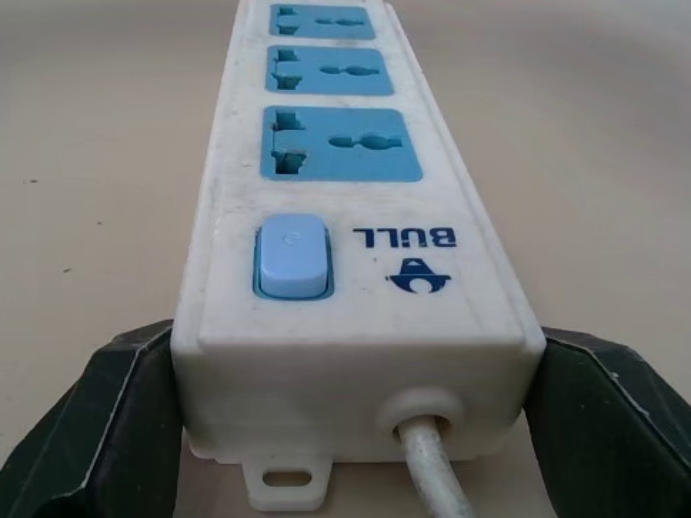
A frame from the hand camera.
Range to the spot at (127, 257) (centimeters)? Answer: Close to 13.5 cm.
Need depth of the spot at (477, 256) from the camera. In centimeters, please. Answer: About 9.4 cm from the camera.
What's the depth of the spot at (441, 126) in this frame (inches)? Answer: The spot at (441, 126) sits about 5.1 in away.
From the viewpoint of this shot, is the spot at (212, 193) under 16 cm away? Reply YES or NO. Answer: YES
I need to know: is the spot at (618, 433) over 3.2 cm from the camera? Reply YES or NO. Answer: YES
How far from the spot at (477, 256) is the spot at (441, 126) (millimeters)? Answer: About 47 mm apart.
